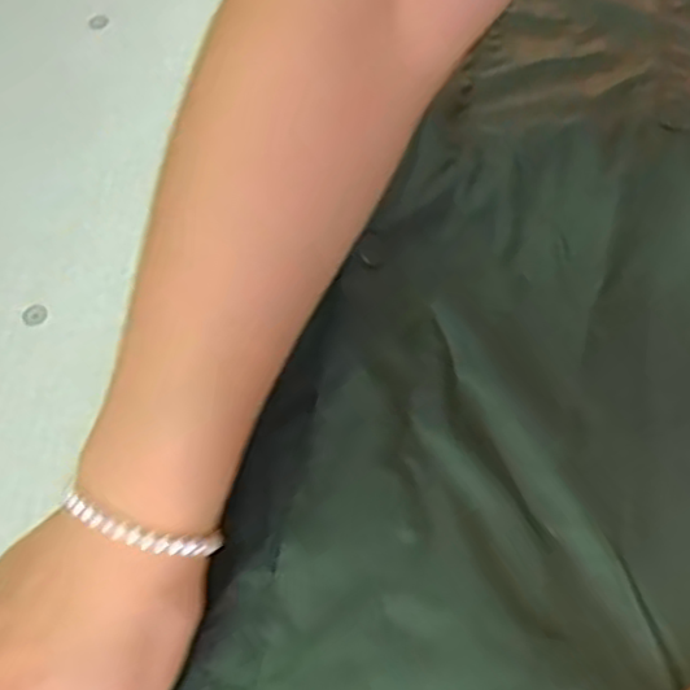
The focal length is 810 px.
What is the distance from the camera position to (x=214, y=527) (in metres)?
0.276

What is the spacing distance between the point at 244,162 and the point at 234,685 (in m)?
0.186

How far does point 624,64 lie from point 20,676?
399 millimetres

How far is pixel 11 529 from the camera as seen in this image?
0.419m

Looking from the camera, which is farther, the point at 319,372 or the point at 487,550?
the point at 319,372

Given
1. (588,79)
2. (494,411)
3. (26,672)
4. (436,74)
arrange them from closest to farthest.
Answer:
(26,672) < (436,74) < (494,411) < (588,79)

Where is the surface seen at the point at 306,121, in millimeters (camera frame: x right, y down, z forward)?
(-11, -71, 277)

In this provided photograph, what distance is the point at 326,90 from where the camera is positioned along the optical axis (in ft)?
0.900

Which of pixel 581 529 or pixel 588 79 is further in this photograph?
pixel 588 79

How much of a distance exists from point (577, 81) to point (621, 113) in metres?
0.033

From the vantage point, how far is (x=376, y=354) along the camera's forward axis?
0.352m

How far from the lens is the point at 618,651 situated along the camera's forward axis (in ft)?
0.949

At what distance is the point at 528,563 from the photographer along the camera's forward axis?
1.007ft

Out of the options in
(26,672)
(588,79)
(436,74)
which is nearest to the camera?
(26,672)

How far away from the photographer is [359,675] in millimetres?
288

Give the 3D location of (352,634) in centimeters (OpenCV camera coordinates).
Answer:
(0.3, 11.0, 29.5)

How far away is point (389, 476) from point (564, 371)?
91mm

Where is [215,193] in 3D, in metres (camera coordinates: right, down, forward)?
(-0.040, -0.047, 0.272)

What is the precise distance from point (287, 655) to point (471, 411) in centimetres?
12.5

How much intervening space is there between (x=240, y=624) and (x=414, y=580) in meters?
0.069

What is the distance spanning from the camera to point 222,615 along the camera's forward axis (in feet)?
0.996

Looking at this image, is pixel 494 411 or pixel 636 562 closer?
pixel 636 562

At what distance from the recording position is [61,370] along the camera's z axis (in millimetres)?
457
